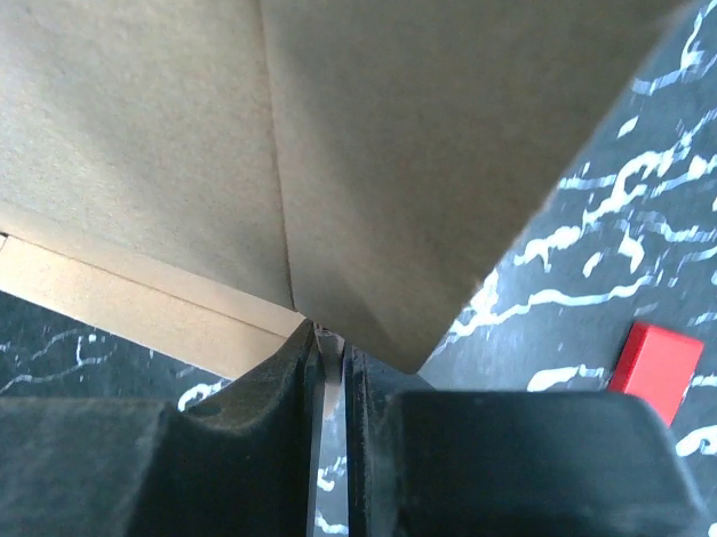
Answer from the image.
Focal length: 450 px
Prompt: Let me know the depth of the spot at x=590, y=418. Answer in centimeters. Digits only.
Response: 3.3

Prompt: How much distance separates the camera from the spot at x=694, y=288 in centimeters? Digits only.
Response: 22.4

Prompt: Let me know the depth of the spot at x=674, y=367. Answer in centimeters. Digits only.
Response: 21.5

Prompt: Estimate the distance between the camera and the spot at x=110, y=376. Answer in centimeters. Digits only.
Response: 25.7

